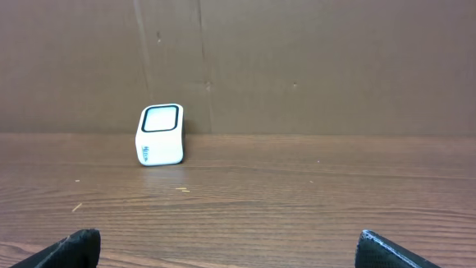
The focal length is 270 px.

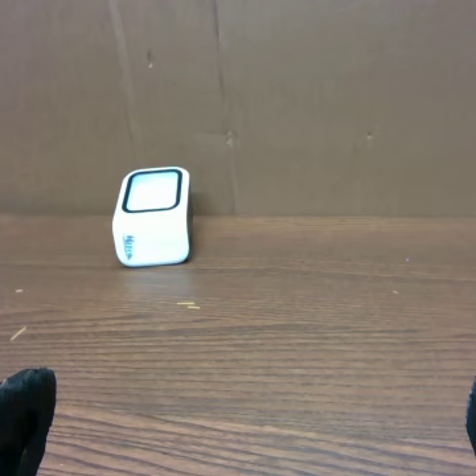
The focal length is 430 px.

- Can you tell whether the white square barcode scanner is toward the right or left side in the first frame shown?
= left
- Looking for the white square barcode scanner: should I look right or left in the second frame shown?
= left
